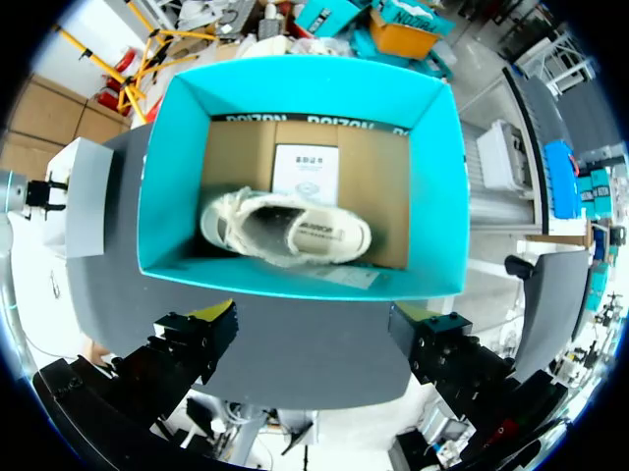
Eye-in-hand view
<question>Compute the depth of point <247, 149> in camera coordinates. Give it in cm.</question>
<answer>approx. 34.1 centimeters</answer>
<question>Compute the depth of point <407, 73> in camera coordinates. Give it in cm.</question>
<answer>approx. 19.4 centimeters</answer>
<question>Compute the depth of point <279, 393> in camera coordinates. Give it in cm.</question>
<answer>approx. 35.1 centimeters</answer>
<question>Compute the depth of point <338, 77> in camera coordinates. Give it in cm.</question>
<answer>approx. 22.5 centimeters</answer>
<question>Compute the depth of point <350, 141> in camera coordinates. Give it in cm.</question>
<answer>approx. 34.1 centimeters</answer>
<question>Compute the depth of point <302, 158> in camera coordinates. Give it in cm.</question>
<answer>approx. 34.4 centimeters</answer>
